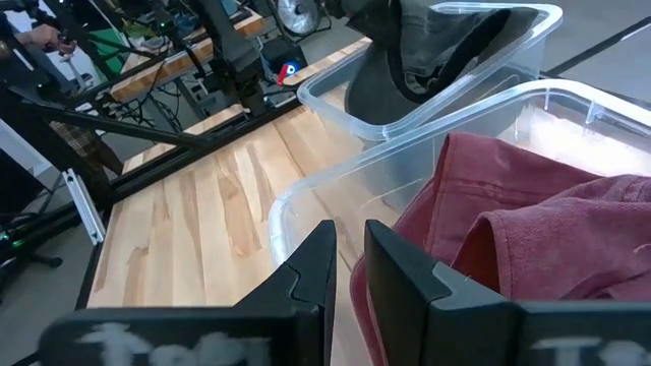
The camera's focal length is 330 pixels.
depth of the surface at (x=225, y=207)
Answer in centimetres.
54.8
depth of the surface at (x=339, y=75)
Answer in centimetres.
45.5
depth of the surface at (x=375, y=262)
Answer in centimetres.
9.0
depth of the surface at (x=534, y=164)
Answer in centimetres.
25.3
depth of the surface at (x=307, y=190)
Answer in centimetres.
27.7
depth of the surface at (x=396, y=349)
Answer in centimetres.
7.7
